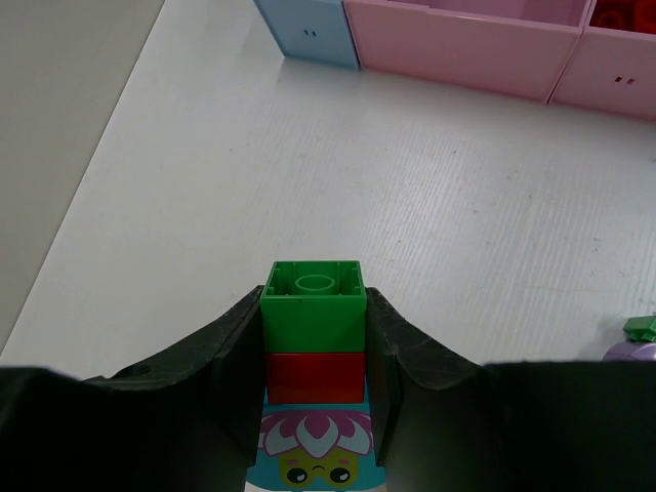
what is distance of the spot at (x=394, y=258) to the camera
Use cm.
30.0 centimetres.
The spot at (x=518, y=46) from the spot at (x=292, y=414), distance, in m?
0.257 metres.
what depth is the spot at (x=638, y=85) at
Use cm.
25.1 centimetres.
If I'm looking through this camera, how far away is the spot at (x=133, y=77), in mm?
395 millimetres.
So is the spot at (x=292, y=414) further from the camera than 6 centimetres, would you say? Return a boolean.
True
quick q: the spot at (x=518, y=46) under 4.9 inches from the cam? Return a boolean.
False
